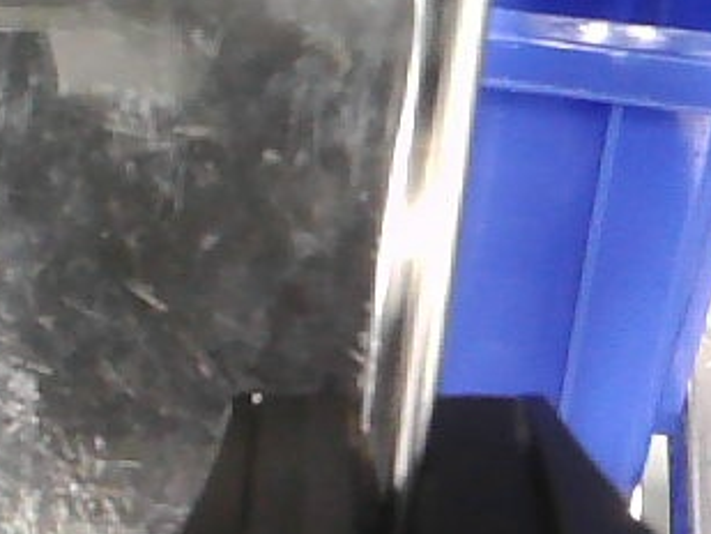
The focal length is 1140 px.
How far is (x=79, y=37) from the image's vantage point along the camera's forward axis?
5.62 inches

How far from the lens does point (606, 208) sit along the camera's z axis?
0.30m

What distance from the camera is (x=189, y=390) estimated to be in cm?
14.2

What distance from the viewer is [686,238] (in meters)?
0.30

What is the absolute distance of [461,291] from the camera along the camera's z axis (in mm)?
324

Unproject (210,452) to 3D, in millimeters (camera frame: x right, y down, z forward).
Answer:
(-19, 24, 153)

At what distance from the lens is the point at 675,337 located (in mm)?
332

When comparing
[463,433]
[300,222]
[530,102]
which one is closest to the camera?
[463,433]

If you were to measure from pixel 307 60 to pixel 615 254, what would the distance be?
0.18 meters

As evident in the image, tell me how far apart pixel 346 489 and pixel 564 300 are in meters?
0.23

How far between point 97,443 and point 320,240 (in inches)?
1.46

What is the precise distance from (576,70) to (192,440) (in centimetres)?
15.4

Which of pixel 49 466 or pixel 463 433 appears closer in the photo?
pixel 463 433

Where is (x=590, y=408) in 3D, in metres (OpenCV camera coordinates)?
(0.070, 0.042, 0.346)

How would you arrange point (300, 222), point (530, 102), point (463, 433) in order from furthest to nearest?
point (530, 102), point (300, 222), point (463, 433)

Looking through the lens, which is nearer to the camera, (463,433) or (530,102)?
(463,433)

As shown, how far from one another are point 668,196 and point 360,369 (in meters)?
0.17

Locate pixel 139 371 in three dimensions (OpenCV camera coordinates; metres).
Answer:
(-0.026, 0.013, 0.141)

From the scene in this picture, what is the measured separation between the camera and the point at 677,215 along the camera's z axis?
294 millimetres

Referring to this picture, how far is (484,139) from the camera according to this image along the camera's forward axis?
286 mm

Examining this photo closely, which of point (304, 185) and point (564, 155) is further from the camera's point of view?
point (564, 155)

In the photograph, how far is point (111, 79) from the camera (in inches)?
5.57

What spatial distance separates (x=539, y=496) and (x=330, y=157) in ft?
0.19
